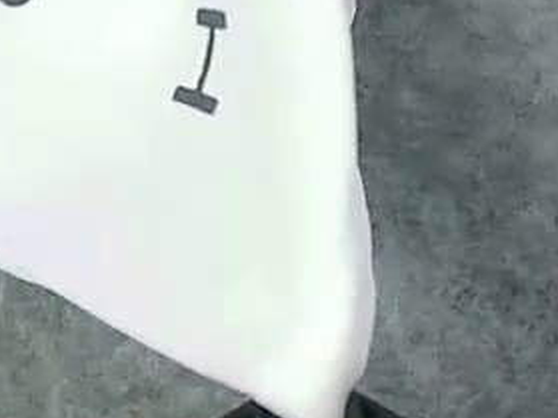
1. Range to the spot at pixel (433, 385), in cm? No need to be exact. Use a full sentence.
Seen from the camera, the spot at pixel (433, 385) lies at a depth of 26 centimetres.
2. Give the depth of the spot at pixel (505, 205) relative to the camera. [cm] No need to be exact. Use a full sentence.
The distance between the lens and the spot at pixel (505, 205) is 27 centimetres.
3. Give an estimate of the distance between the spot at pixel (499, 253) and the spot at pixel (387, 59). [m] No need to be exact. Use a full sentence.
As the crow flies, the spot at pixel (499, 253) to the spot at pixel (387, 59) is 0.07 metres.
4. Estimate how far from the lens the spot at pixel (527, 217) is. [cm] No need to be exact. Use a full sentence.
From the viewpoint of this photo, the spot at pixel (527, 217) is 27 centimetres away.
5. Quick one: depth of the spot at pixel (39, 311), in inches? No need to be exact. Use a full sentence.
The spot at pixel (39, 311) appears at a camera distance of 10 inches.
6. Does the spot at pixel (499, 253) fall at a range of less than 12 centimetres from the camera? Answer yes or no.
no
